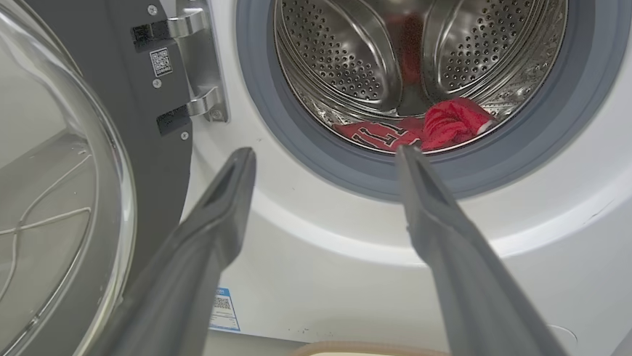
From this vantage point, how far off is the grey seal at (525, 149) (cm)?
About 34.5 centimeters.
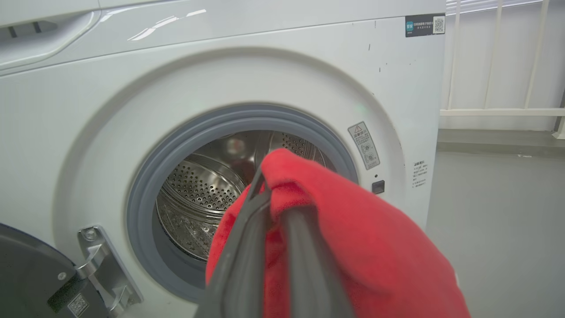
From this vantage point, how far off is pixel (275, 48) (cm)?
About 23.6 centimeters.
